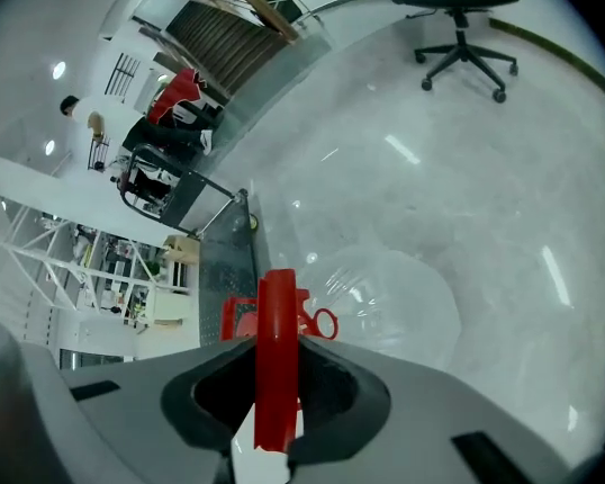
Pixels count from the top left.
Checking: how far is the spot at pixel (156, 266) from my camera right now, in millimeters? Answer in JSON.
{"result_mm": 1542}
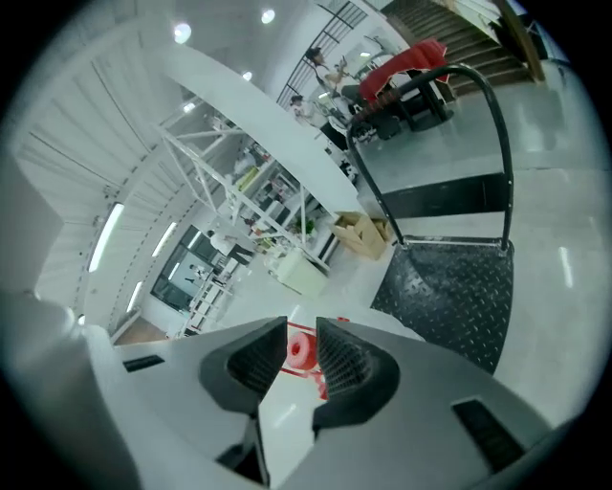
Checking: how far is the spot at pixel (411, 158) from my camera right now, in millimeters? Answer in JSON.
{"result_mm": 956}
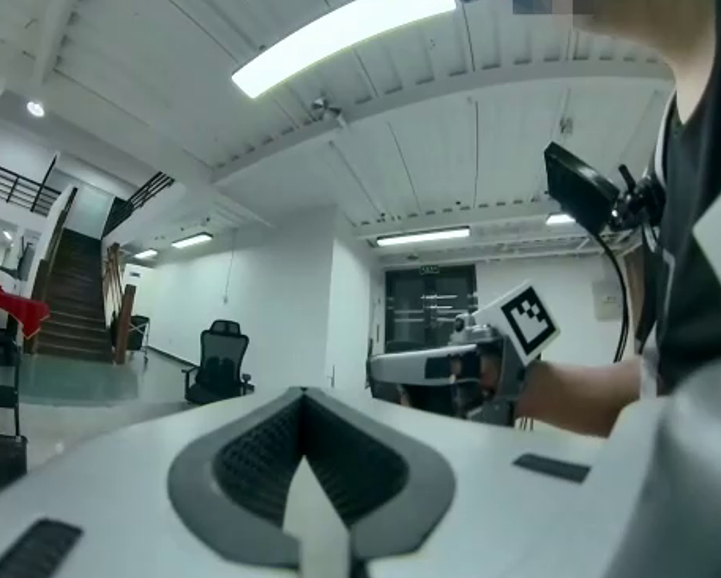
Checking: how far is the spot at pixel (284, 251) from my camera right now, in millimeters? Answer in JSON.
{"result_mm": 3269}
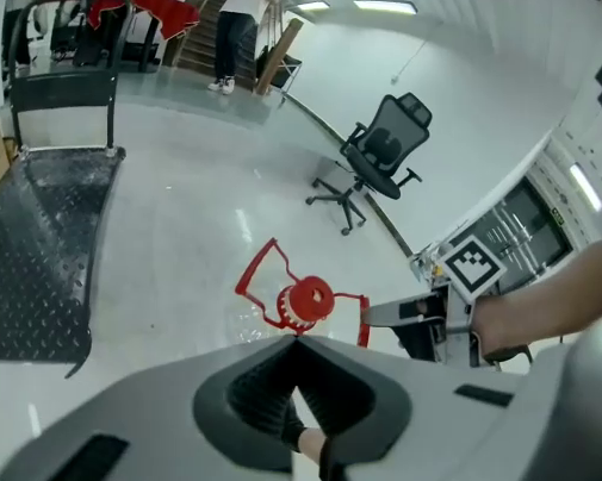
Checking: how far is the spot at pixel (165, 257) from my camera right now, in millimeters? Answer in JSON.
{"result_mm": 631}
